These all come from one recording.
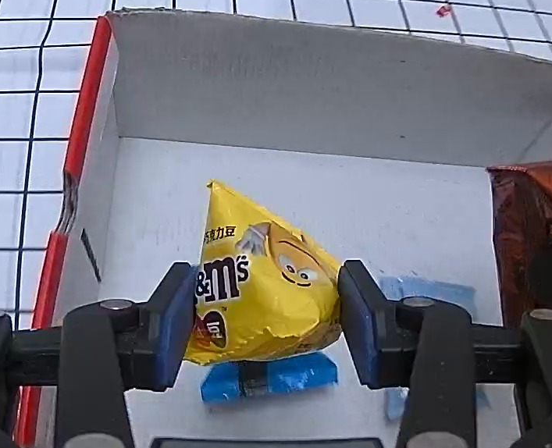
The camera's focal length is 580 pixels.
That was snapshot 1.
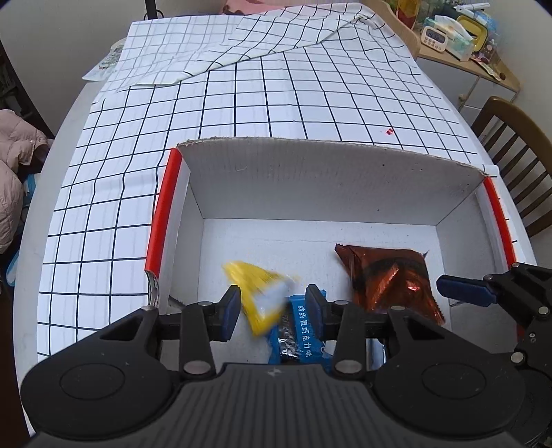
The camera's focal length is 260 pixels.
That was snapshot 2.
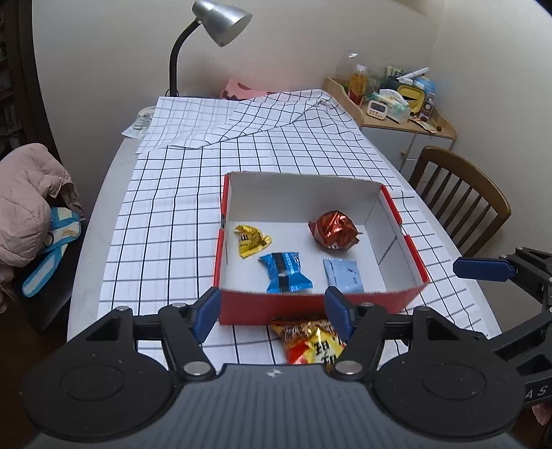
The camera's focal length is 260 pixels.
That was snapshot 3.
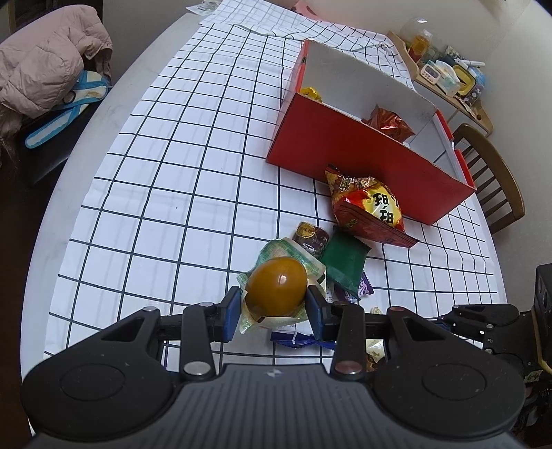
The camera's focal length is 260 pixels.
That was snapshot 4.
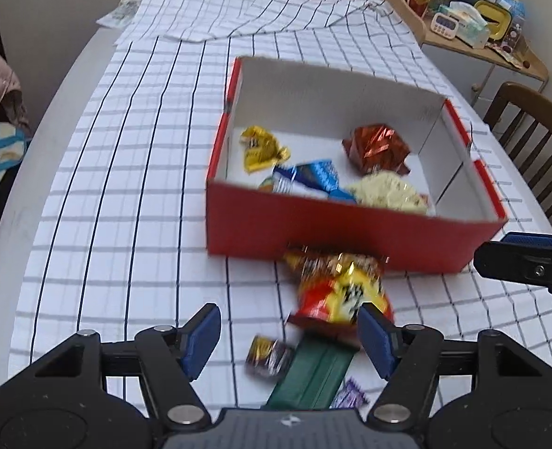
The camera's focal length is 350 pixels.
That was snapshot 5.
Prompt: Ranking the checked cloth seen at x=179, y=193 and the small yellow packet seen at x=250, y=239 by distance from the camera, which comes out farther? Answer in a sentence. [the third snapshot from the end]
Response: The checked cloth is farther.

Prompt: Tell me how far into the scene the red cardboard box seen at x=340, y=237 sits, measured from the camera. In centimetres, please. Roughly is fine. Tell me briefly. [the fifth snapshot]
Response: Depth: 31 cm.

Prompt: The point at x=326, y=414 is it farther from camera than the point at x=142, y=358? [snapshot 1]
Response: yes

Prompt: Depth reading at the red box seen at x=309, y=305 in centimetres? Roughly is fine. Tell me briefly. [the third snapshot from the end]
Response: Looks like 30 cm.

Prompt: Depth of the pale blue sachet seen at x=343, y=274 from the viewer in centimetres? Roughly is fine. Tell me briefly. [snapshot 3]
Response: Somewhere near 41 cm.

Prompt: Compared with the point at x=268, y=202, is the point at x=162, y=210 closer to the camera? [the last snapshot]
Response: no

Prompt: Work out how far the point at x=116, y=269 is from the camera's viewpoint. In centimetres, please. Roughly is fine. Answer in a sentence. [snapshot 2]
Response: Its depth is about 24 cm.

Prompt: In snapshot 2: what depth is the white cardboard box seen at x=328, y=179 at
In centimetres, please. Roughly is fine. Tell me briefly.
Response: Looks like 21 cm.

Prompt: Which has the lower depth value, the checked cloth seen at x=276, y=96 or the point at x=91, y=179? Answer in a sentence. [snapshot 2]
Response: The point at x=91, y=179 is closer to the camera.

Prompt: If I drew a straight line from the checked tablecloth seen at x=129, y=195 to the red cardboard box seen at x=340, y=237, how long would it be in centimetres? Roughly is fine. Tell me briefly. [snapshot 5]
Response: Around 24 cm, point to point.

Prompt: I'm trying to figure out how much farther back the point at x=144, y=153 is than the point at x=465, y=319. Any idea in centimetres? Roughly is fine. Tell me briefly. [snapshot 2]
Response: Looks like 10 cm.

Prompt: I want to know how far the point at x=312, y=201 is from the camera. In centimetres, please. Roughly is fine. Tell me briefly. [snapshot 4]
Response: About 31 cm.

